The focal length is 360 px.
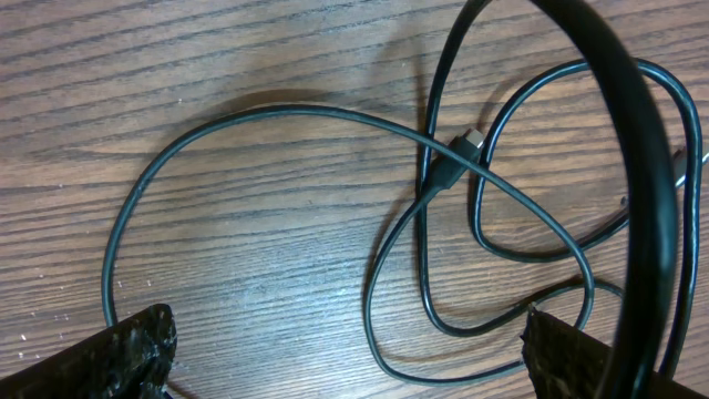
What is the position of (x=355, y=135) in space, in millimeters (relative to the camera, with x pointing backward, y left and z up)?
(-162, 0, 29)

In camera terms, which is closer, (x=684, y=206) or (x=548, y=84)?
(x=548, y=84)

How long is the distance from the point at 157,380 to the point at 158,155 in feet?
0.31

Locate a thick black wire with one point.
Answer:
(636, 190)

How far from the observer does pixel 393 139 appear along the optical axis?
0.540 feet

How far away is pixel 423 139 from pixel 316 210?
0.194ft

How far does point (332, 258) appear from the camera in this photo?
0.18 meters

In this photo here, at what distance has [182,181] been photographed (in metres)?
0.16

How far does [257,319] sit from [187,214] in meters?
0.07

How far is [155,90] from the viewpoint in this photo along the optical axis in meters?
0.14

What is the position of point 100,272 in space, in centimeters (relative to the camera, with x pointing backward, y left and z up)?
(-16.6, 11.9, -3.3)

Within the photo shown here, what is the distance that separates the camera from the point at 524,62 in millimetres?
161

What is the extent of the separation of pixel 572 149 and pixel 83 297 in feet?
0.82

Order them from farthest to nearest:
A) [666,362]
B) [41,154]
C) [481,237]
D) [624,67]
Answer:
[666,362] → [481,237] → [41,154] → [624,67]

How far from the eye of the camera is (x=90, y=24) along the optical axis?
0.13 meters

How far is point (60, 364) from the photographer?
0.202 ft

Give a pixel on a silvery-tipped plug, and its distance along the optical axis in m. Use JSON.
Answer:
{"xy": [468, 141], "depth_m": 0.167}

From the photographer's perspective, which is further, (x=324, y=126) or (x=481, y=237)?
(x=481, y=237)

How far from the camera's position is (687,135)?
0.568ft
